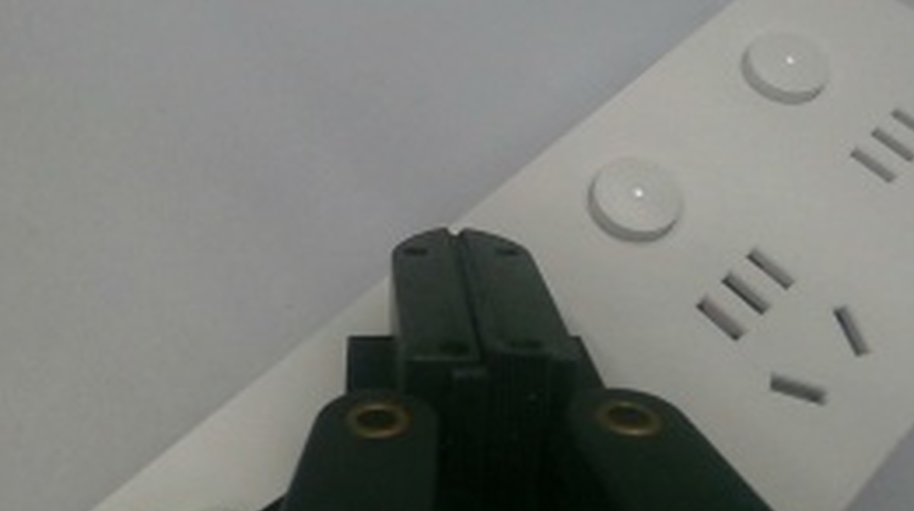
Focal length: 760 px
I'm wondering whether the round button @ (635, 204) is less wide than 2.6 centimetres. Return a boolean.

true

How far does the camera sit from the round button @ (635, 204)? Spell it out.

twelve centimetres

